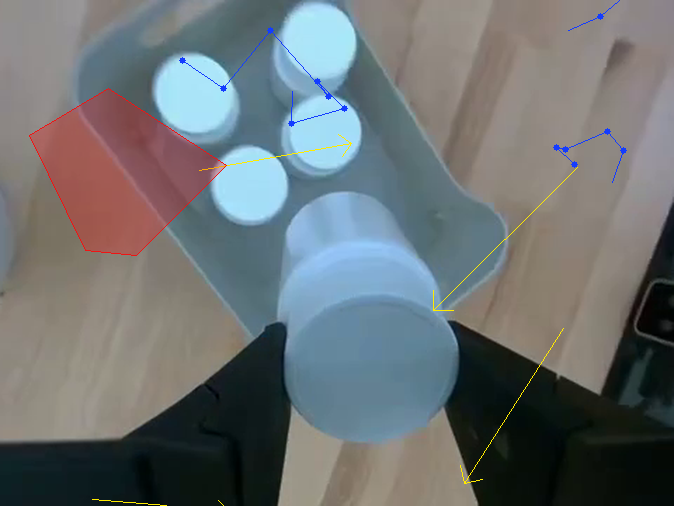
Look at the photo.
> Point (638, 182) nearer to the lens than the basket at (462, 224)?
no
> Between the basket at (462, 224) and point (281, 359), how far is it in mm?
216 mm
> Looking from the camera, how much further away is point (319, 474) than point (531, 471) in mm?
262 mm
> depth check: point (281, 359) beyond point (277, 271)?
no
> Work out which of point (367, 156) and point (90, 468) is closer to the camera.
point (90, 468)
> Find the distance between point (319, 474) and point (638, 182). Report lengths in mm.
326 mm
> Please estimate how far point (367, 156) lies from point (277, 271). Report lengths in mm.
98 mm
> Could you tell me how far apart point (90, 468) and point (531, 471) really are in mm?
60 mm
